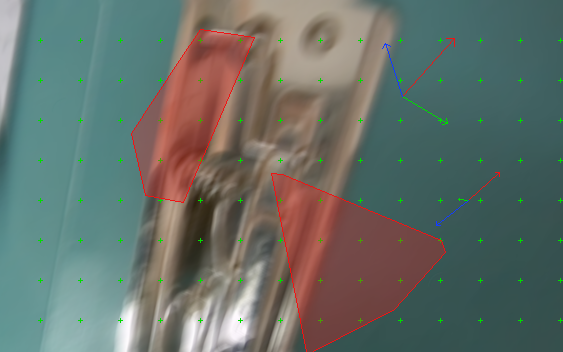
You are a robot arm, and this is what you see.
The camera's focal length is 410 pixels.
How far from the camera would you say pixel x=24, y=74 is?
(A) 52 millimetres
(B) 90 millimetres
B
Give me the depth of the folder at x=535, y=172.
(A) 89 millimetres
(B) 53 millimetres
A
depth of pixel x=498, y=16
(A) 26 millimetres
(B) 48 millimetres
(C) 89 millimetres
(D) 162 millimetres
C
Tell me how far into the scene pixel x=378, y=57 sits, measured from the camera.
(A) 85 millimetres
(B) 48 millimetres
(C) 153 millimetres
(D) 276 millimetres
A
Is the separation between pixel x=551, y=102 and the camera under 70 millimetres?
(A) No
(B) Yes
A
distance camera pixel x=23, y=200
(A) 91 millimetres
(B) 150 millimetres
A
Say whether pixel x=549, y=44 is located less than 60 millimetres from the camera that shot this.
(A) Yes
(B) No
B
